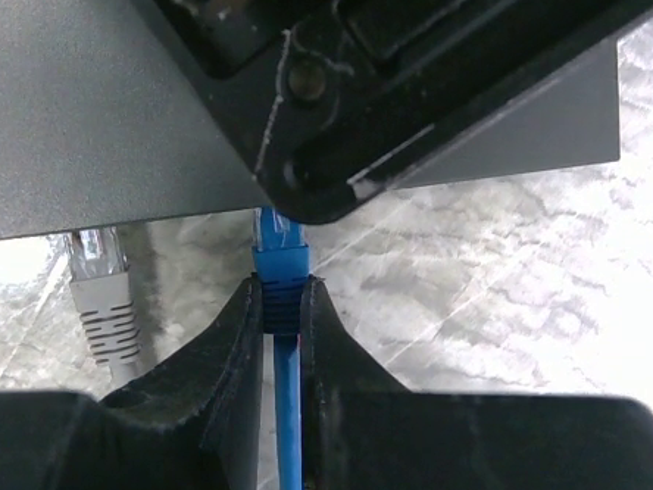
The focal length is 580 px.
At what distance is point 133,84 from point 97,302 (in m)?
0.05

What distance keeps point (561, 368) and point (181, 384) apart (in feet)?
0.46

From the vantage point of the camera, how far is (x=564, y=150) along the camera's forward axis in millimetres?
143

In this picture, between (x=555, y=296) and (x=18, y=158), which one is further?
(x=555, y=296)

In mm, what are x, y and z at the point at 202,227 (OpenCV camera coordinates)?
(-32, -5, 149)

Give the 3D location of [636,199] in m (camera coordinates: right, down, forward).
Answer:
(0.095, -0.014, 0.180)

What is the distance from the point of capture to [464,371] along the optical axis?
17.5cm

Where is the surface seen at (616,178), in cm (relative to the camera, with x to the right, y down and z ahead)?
(8.8, -2.0, 17.7)

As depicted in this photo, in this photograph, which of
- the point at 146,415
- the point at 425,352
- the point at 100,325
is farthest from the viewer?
the point at 425,352

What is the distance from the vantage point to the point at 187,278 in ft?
0.49

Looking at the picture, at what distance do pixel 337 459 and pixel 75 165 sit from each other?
102 millimetres

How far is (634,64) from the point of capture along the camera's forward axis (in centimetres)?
17.2

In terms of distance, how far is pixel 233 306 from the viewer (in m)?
0.12

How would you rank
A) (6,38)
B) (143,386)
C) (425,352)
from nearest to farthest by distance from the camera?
1. (143,386)
2. (6,38)
3. (425,352)

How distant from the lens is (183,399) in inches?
2.89

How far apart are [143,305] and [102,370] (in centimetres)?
2.0

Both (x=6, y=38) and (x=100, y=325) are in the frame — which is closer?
(x=6, y=38)

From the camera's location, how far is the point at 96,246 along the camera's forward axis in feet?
0.42

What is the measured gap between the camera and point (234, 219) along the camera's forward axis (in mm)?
151

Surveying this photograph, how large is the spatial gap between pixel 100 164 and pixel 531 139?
99 mm

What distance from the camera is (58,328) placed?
145mm

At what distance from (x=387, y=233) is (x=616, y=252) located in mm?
75

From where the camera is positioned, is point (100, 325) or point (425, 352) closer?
point (100, 325)
